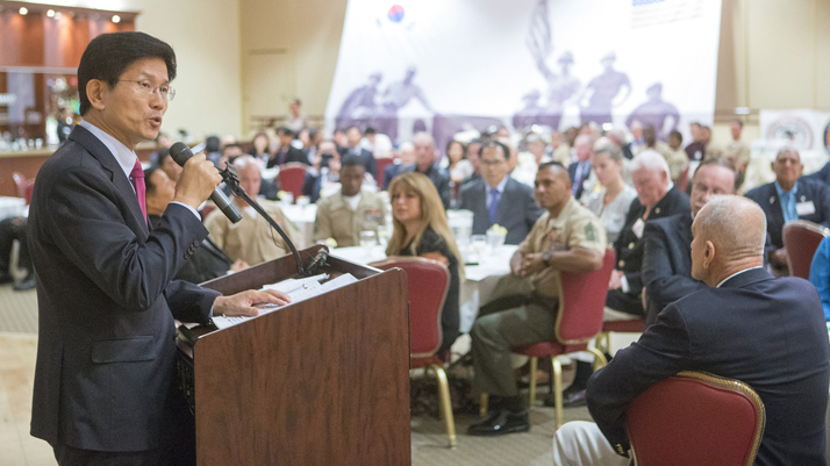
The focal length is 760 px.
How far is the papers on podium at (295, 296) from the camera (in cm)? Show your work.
Opposite edges: (211, 321), (346, 273)
Real span ≈ 31.6 cm
Apparent span = √((346 − 211)² + (321 − 273)²) = 143 px
Distance from the camera = focal length × real span / apparent span = 760 × 31.6 / 143 = 167.9 cm
